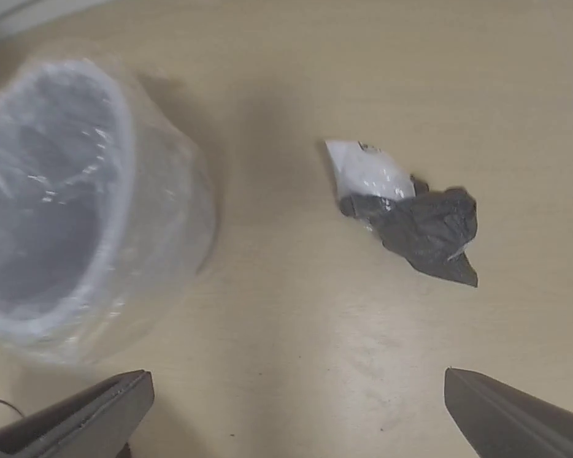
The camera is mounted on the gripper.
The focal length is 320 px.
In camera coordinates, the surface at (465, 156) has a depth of 40.1 centimeters.
